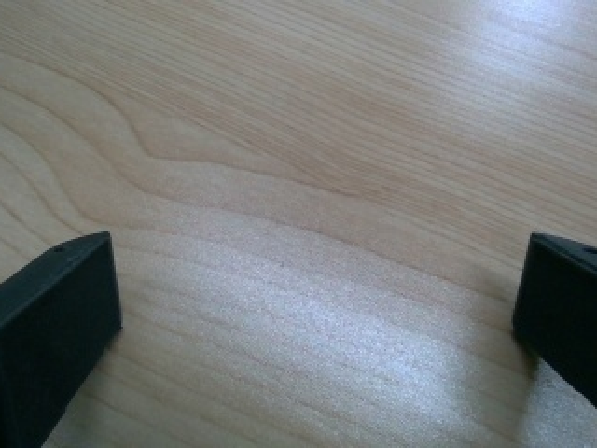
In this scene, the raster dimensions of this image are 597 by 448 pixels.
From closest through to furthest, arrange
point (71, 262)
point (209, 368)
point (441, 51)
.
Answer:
point (71, 262) → point (209, 368) → point (441, 51)

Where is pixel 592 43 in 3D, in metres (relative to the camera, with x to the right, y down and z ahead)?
(0.102, -0.063, 0.146)

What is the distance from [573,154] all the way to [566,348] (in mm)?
75

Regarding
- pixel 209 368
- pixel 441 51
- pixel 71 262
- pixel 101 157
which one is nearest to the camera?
pixel 71 262

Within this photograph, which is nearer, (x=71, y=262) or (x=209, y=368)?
(x=71, y=262)

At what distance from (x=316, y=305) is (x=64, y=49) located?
122 millimetres

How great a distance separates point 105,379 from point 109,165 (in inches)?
2.36

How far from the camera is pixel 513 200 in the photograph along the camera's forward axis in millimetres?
118

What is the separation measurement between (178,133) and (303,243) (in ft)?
0.171

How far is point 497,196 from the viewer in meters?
0.118

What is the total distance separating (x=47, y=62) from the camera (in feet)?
0.436

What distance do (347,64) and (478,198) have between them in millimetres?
61

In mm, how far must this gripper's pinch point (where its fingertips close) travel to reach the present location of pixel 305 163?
25

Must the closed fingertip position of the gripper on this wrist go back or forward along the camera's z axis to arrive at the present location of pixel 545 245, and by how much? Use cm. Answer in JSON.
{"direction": "back", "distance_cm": 3.4}

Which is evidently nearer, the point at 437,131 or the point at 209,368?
the point at 209,368

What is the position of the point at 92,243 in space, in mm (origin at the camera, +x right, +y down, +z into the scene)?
(-40, 4, 76)

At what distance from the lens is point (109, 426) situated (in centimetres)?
8.8

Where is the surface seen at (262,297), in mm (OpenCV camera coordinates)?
(-9, 19, 102)

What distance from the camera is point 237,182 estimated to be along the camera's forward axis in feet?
0.380

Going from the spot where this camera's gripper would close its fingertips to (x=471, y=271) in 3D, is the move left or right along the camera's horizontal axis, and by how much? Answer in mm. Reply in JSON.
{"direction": "right", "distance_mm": 41}

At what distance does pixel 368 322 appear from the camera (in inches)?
3.96

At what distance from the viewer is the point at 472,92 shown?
0.134 meters

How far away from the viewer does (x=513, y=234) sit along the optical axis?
11.3cm

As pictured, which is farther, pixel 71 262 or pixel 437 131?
pixel 437 131

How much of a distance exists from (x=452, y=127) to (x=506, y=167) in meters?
0.020

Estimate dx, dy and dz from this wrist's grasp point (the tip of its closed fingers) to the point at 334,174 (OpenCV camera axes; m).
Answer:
(0.007, -0.021, 0.006)

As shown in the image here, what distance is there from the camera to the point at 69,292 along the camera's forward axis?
6.7 cm
